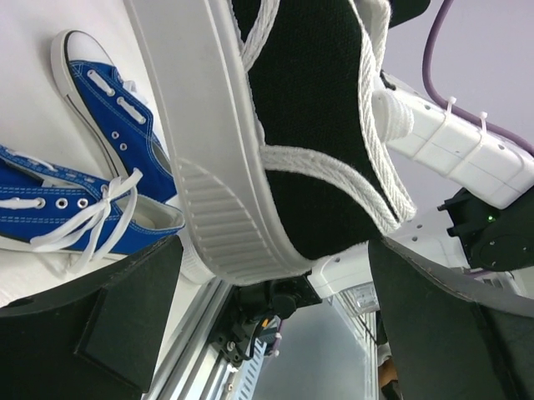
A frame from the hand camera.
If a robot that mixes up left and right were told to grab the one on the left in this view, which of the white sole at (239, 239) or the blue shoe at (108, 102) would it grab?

The white sole

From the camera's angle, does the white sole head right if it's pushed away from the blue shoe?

Yes

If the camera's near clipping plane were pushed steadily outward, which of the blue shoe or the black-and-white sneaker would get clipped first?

The black-and-white sneaker

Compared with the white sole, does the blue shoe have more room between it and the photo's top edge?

No

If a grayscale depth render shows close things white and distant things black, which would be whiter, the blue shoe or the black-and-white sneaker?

The black-and-white sneaker

